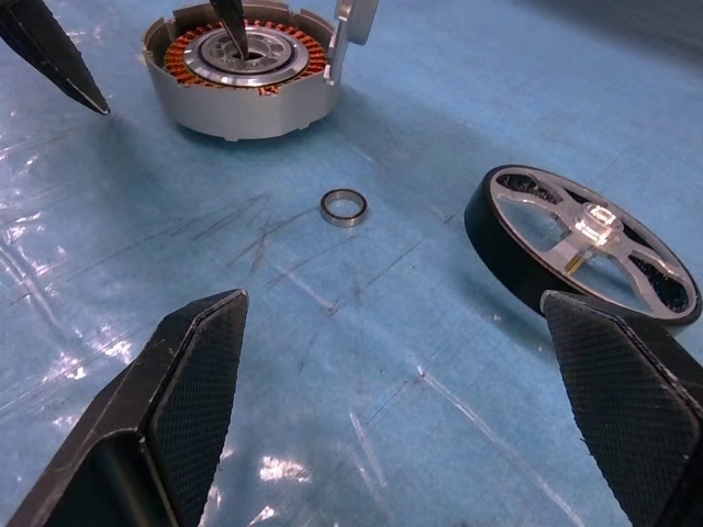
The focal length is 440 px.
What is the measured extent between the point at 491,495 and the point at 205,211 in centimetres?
14.8

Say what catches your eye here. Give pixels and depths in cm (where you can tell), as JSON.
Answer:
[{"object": "housing", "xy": [236, 104], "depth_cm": 18.6}, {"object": "small metal ring", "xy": [342, 206]}, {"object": "rotor", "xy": [593, 224], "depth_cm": 16.3}]

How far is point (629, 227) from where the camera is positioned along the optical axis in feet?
0.63

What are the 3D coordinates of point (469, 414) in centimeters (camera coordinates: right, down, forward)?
(4.0, 4.8, 14.0)

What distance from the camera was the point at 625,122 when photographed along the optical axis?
0.29 m

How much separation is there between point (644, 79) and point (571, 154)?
0.491 feet

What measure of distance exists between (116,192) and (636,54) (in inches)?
16.35

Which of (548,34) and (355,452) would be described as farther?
(548,34)

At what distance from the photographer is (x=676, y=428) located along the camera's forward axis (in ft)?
0.20

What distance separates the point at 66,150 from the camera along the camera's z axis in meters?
0.20

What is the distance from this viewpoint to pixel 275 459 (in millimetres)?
127

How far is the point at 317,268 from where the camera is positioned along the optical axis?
0.559 feet

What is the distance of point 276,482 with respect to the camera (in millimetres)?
124

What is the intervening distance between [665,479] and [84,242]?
18.8 cm

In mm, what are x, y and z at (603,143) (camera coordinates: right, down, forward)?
(165, -79, 274)

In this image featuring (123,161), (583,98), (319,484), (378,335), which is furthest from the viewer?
(583,98)

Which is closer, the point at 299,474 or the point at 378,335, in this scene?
the point at 299,474

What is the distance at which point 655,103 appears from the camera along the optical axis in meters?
0.32
